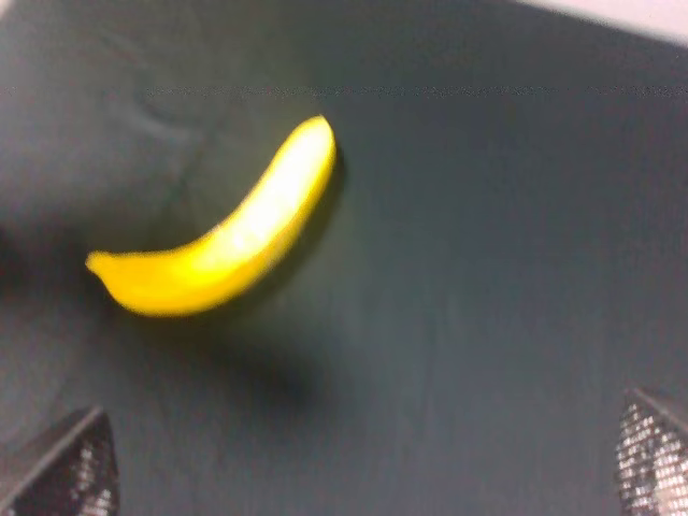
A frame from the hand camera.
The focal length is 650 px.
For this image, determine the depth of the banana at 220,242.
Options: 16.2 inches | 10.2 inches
16.2 inches
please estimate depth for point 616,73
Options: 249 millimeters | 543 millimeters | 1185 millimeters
543 millimeters
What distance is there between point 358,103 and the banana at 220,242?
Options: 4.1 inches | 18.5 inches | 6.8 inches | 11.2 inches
6.8 inches
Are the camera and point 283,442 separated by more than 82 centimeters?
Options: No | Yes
No
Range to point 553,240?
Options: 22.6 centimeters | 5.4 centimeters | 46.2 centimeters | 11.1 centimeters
46.2 centimeters
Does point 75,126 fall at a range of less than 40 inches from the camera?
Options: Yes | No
Yes
